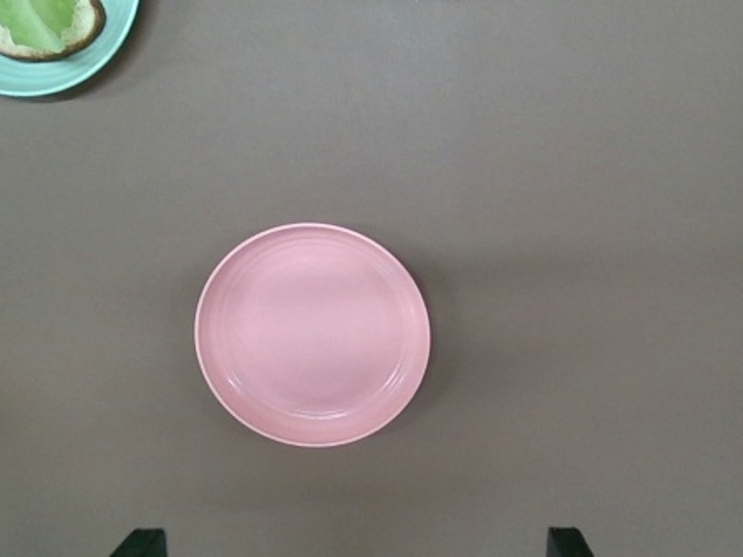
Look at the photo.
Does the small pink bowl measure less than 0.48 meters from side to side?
Yep.
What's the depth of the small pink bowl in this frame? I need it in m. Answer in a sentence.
The camera is 0.555 meters from the small pink bowl.
